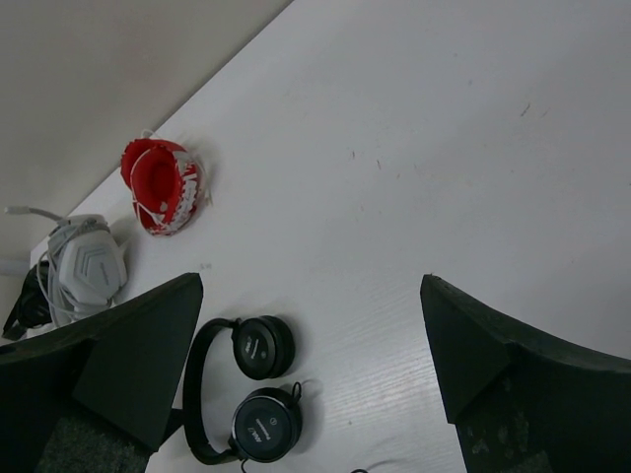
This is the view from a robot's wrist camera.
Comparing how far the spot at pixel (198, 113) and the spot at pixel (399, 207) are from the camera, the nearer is the spot at pixel (399, 207).
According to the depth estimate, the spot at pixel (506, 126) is 35.5 cm from the camera.
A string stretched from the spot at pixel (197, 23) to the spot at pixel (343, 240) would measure 39.8 cm.
